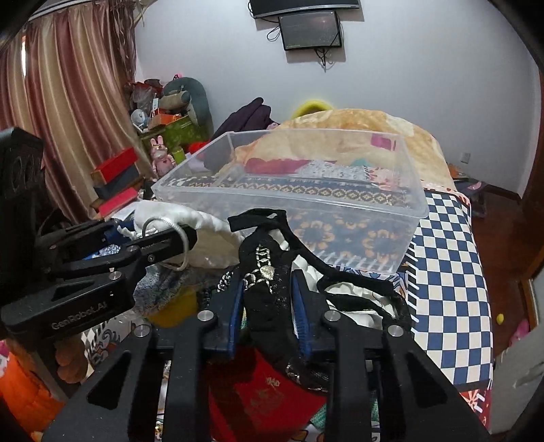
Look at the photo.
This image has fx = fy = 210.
From the viewpoint of this shot, is the spot at (405,138) under 9 inches away? -> no
How far is the spot at (383,230) beyond the spot at (288,293) as seen from the camera? Use inches. -> ~1.1 inches
What's the depth of the spot at (219,212) in this frame? Use inches. -> ~7.4 inches
